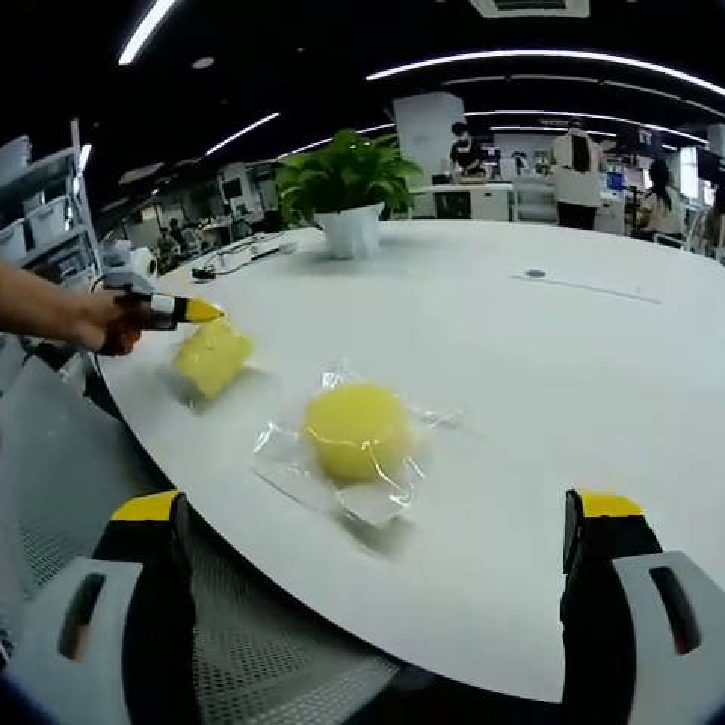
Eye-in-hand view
The width of the round yellow silicone block is 7 centimetres.
As the crow flies, the round yellow silicone block at (x=355, y=423) to the potted plant at (x=336, y=188) is 62 centimetres.
The potted plant is at a depth of 66 centimetres.
The round yellow silicone block sits 23 centimetres from the camera.
